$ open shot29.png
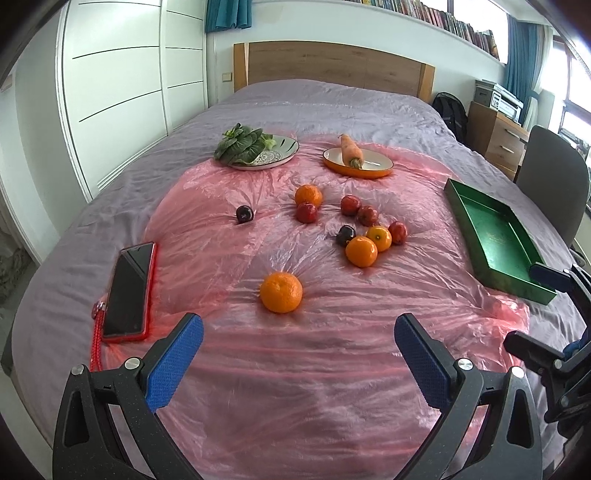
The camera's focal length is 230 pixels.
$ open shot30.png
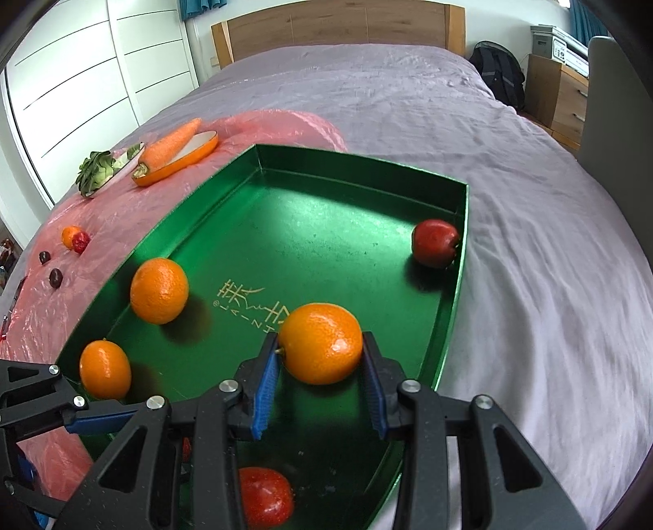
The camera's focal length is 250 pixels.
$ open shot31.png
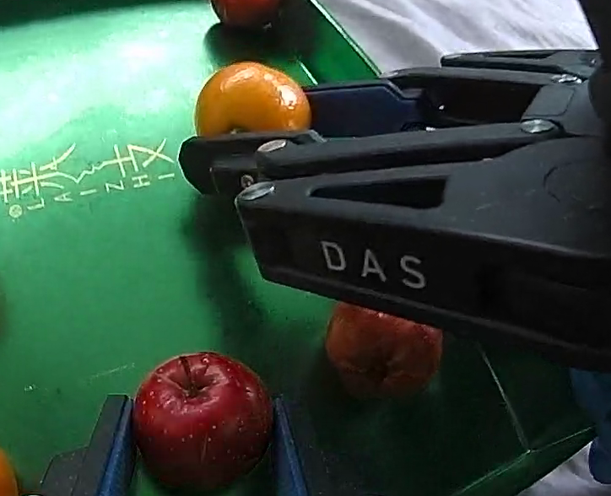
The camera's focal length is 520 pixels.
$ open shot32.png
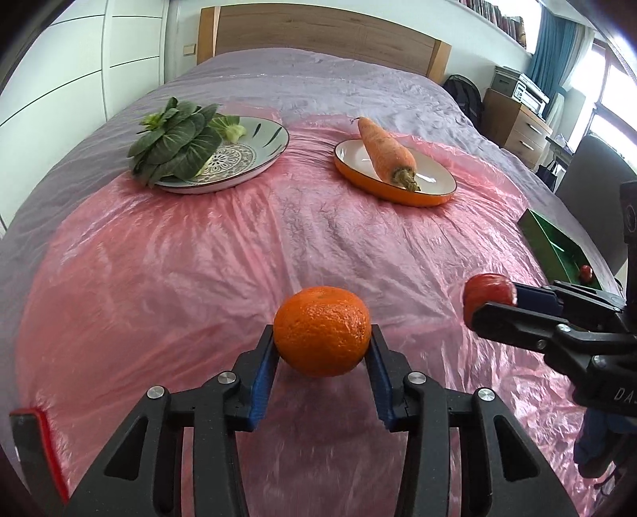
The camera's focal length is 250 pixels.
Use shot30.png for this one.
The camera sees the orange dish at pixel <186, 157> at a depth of 12 inches.
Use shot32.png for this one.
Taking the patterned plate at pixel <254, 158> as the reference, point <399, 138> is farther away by 3 inches.
